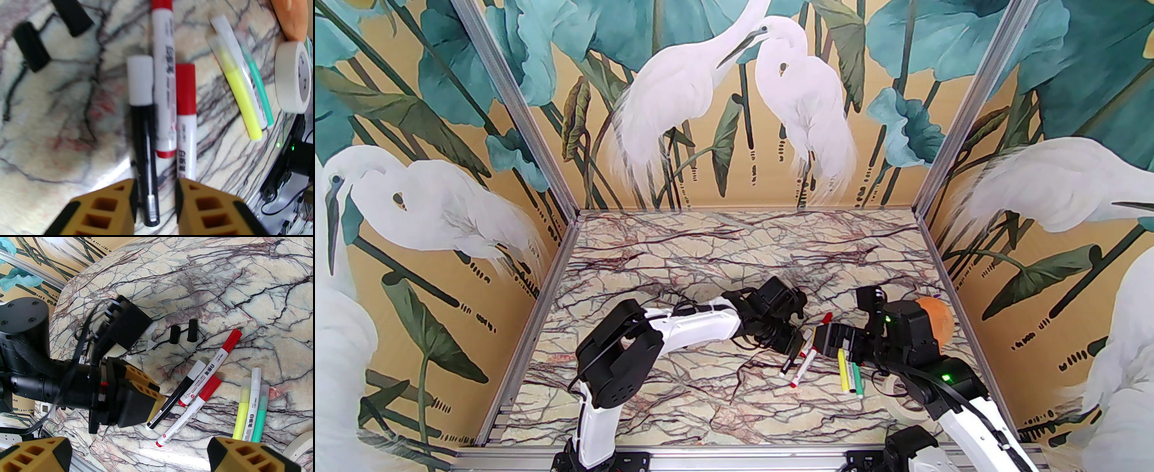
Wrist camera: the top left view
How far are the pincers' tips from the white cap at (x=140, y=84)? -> 5.7 cm
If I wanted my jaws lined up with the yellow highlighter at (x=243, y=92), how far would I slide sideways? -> right: 9.3 cm
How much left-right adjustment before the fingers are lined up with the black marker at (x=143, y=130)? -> left: 0.3 cm
